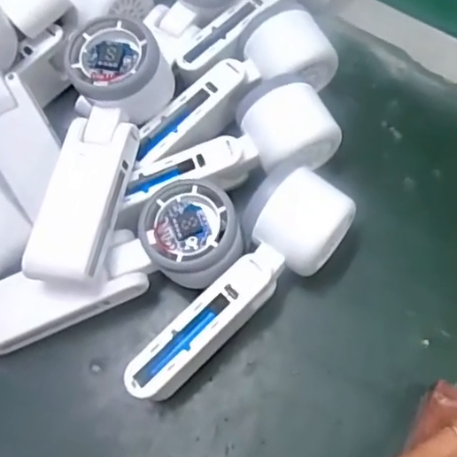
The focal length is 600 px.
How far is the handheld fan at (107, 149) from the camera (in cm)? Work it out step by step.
Endpoints: (134, 20), (78, 283)
Actual size ~ 16.4 cm
Size in the image = sqrt((134 - 78)**2 + (283 - 20)**2) = 269 px
Depth = focal length * actual size / size in the image = 600 * 16.4 / 269 = 36.6 cm
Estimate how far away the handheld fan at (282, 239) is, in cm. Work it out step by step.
Endpoints: (320, 175), (153, 401)
Actual size ~ 17.1 cm
Size in the image = sqrt((320 - 153)**2 + (401 - 175)**2) = 281 px
Depth = focal length * actual size / size in the image = 600 * 17.1 / 281 = 36.5 cm
